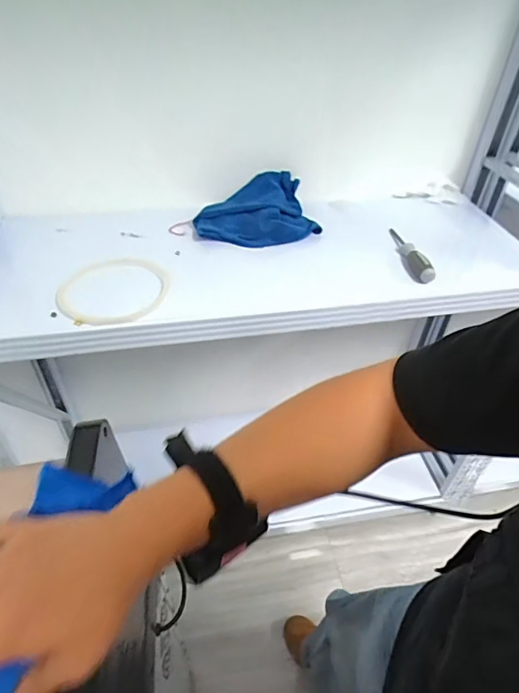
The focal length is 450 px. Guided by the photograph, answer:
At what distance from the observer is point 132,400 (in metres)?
1.432

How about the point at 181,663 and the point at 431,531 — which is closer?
the point at 181,663

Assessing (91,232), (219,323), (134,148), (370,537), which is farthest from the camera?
(370,537)

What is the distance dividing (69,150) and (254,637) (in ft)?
4.281

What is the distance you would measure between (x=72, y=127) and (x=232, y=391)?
0.878m

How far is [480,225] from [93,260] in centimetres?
88.5

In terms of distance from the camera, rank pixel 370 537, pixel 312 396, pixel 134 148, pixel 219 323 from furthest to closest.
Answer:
pixel 370 537 > pixel 134 148 > pixel 219 323 > pixel 312 396

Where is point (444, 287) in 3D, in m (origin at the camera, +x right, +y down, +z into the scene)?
(0.442, -0.140, 1.077)

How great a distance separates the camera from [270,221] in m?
0.896

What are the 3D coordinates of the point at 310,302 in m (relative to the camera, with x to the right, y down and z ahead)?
(0.128, -0.112, 1.138)

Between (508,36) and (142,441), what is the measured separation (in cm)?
135.7

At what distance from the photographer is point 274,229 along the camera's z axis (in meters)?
0.891

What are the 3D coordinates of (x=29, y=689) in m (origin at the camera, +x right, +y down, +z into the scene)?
(-0.133, 0.198, 0.260)

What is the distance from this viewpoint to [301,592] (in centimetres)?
127.3

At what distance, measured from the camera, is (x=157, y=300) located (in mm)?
812

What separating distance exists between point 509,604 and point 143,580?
0.217m

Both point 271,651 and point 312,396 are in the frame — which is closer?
point 312,396

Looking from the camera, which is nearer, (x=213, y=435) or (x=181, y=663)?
(x=181, y=663)

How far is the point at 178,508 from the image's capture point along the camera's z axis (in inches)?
11.60

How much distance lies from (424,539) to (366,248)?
962mm

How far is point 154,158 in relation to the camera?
1.051 metres

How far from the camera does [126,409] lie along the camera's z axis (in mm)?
1437

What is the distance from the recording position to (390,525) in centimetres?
142.5
